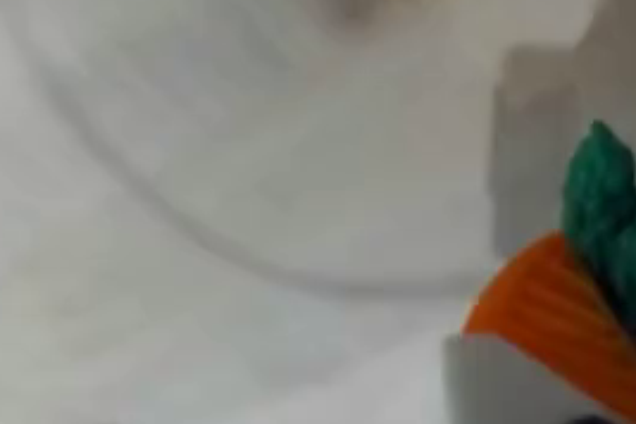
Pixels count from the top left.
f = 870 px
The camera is 22.5 cm above the table.
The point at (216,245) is 0.0 cm above the table.
